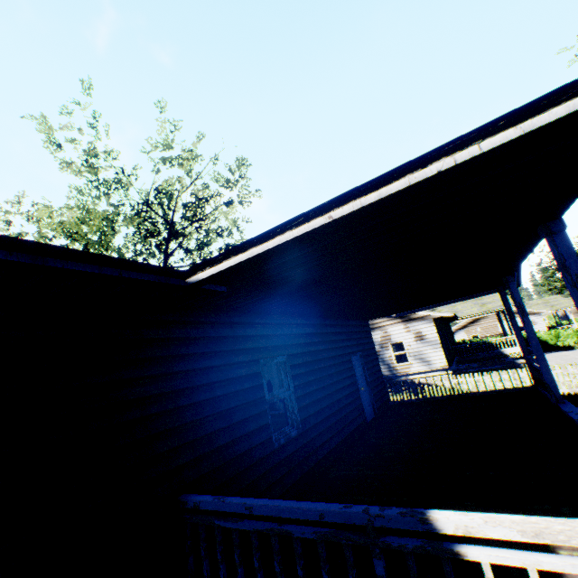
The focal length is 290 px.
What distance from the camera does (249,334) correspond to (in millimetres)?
5621

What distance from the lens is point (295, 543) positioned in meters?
2.72

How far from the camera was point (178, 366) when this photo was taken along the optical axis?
4090 mm

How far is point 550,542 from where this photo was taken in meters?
1.82

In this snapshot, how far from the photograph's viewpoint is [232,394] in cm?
479

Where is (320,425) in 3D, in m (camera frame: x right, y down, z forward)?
(0.73, 3.22, 6.79)

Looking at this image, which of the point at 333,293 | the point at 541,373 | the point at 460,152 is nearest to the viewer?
the point at 460,152

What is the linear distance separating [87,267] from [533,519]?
3629 millimetres

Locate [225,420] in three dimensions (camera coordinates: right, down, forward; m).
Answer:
(-0.99, 2.05, 4.50)

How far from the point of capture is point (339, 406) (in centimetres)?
790

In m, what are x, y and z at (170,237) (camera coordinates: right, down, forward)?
(-9.70, -4.24, 23.59)

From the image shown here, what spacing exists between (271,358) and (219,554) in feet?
10.4

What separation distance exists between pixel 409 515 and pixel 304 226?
2406 mm

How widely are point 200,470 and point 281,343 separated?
300 cm

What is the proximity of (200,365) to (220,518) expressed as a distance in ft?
6.33

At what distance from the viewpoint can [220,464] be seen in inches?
165

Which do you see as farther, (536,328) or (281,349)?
(536,328)

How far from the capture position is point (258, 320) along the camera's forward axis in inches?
236

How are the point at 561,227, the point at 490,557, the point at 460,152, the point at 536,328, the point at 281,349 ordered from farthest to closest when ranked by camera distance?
the point at 536,328 > the point at 281,349 > the point at 561,227 > the point at 490,557 > the point at 460,152

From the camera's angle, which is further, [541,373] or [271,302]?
[541,373]

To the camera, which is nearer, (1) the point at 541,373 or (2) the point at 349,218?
(2) the point at 349,218

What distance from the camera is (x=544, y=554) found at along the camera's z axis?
187cm

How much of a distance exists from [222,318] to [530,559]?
443 cm
